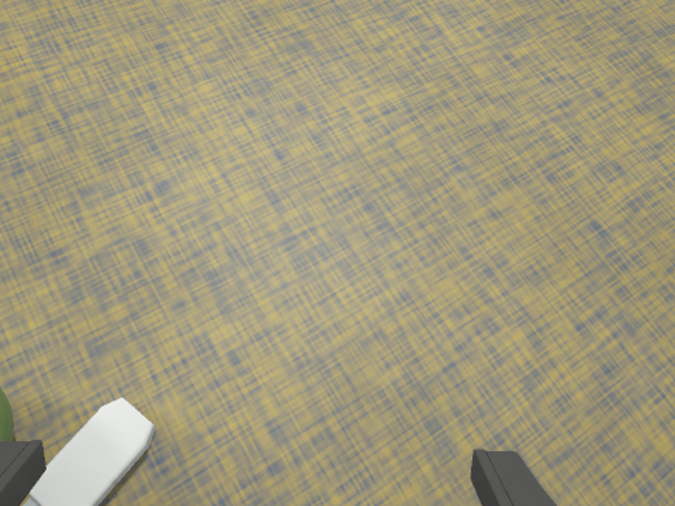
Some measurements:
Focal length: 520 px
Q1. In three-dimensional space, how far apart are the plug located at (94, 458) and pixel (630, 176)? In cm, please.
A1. 25.9 cm

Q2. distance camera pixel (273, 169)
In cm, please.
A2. 22.5 cm

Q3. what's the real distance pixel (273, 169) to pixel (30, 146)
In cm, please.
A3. 10.0 cm

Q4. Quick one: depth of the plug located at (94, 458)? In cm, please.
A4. 16.0 cm

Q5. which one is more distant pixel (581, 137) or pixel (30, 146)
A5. Pixel (581, 137)

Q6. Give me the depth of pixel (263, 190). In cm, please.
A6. 22.0 cm

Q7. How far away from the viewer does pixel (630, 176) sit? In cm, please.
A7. 25.9 cm

